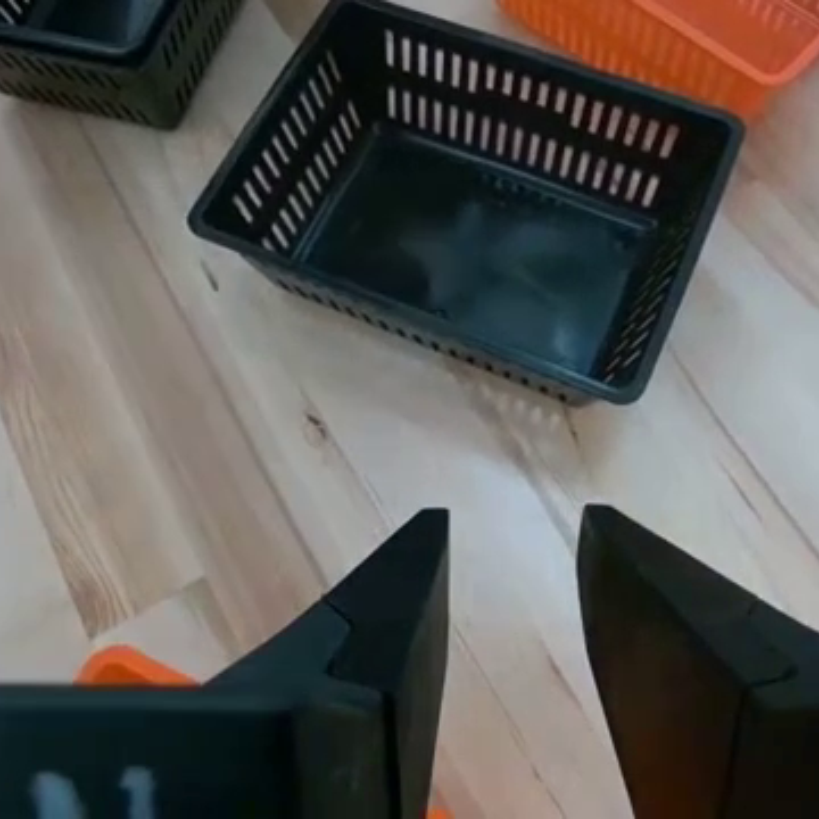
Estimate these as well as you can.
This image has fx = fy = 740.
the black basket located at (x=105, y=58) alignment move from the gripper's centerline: left: 5.3 inches and up: 3.3 inches
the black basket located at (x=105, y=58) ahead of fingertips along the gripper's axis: 7.7 inches
